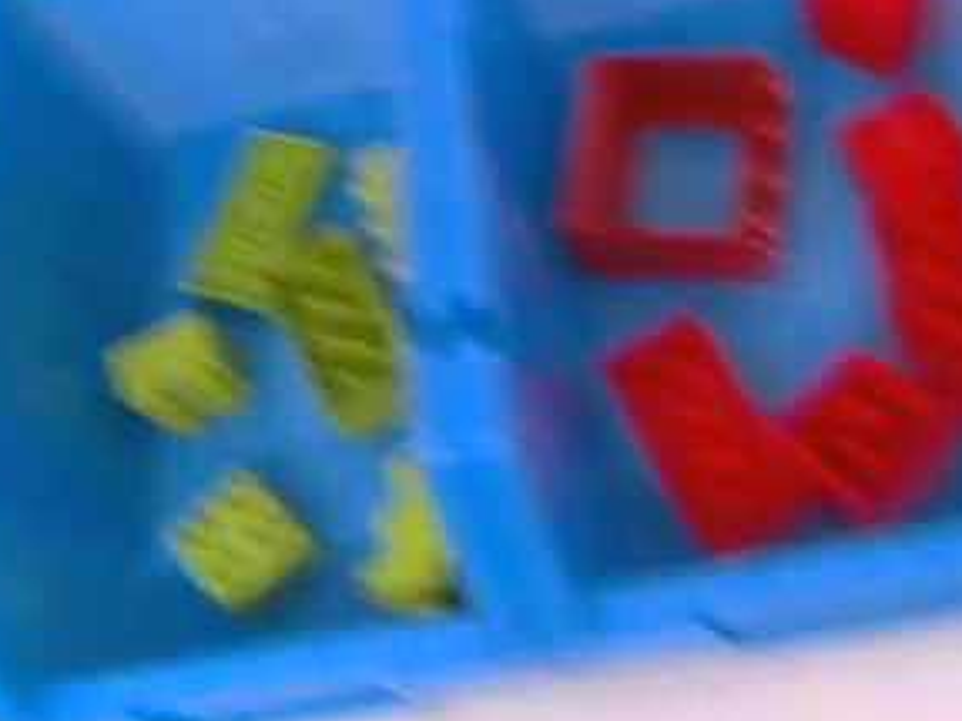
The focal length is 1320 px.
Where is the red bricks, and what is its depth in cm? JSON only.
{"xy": [712, 440], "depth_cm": 36.4}
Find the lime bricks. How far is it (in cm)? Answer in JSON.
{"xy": [350, 337], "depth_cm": 41.7}
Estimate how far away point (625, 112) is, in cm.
42.8
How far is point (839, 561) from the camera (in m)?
0.312
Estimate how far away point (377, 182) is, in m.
0.423
